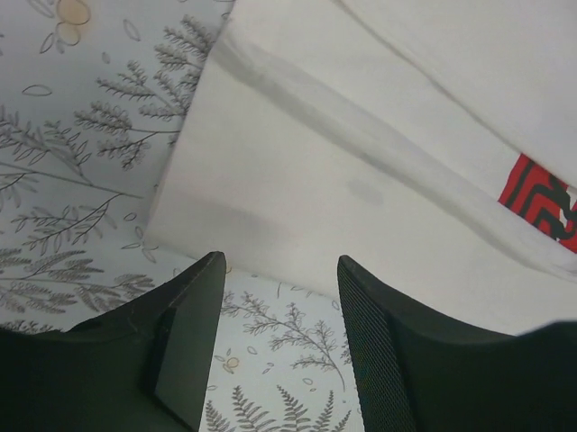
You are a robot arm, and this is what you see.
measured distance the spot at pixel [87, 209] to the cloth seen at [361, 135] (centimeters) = 16
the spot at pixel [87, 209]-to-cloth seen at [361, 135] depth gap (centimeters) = 3
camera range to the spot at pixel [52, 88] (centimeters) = 16
